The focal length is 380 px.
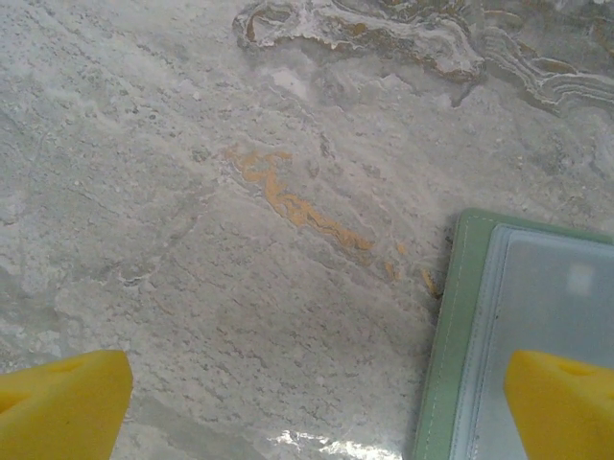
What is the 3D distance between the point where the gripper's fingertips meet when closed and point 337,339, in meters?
0.055

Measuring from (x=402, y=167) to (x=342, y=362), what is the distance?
81 millimetres

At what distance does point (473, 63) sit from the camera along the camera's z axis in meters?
0.153

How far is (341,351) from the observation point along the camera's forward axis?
0.481 feet

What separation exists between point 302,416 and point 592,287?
0.121m

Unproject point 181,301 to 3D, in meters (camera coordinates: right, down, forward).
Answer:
(-0.053, 0.029, 0.153)

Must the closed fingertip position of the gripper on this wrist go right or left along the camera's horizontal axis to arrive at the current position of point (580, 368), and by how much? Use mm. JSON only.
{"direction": "right", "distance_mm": 55}

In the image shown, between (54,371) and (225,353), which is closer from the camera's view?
(54,371)

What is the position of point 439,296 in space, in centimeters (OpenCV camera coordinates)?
(5.0, 2.6, 14.6)

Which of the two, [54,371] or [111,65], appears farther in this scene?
[111,65]

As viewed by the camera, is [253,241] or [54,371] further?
[253,241]

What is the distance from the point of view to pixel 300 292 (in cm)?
15.0

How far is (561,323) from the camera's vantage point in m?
0.141

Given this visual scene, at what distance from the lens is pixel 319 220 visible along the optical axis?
152 mm

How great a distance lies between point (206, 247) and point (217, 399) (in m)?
0.060

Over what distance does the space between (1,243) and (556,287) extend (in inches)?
9.02

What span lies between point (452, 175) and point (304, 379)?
0.325 feet

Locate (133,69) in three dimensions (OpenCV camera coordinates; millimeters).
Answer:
(-78, -71, 163)

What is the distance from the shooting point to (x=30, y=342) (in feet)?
0.511

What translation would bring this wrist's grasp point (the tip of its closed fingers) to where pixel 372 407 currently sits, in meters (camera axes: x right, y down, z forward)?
(0.022, 0.033, 0.051)

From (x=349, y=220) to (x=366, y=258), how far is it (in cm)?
1.6

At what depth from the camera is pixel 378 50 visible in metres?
0.156

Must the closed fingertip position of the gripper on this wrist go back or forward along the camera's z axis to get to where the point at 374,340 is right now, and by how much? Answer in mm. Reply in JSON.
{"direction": "forward", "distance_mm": 53}

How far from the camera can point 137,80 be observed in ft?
0.533

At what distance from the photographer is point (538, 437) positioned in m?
0.080
